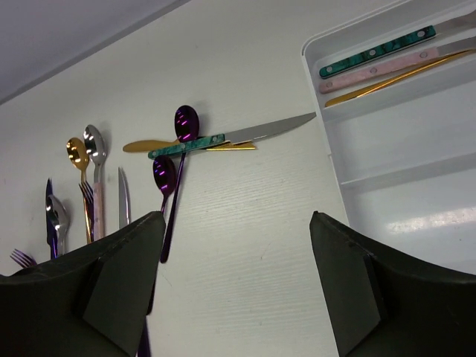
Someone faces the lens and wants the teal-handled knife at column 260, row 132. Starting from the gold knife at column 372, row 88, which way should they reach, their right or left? right
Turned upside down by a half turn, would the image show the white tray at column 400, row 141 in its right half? no
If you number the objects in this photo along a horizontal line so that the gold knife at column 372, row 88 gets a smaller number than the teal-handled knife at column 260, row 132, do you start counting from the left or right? right
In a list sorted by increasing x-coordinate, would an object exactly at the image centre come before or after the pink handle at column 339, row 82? before
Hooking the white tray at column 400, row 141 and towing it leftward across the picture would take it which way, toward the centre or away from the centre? toward the centre
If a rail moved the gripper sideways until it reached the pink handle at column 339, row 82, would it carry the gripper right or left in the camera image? right
